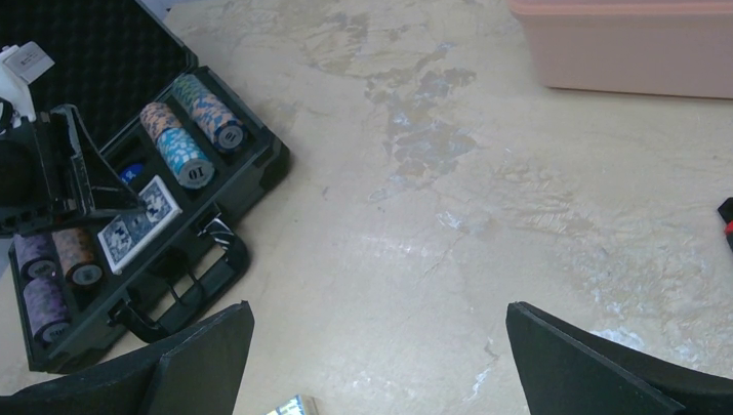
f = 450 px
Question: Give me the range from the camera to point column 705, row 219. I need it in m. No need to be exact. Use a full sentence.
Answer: Relative to the camera, point column 705, row 219 sits at a depth of 0.31 m.

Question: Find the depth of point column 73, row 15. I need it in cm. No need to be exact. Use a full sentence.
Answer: Point column 73, row 15 appears at a camera distance of 55 cm.

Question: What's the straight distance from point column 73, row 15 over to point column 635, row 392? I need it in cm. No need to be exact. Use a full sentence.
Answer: The distance from point column 73, row 15 to point column 635, row 392 is 68 cm.

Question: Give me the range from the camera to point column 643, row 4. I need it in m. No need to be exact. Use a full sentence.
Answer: The range from the camera to point column 643, row 4 is 0.28 m.

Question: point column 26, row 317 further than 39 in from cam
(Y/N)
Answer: N

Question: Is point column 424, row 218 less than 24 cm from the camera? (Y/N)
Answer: N

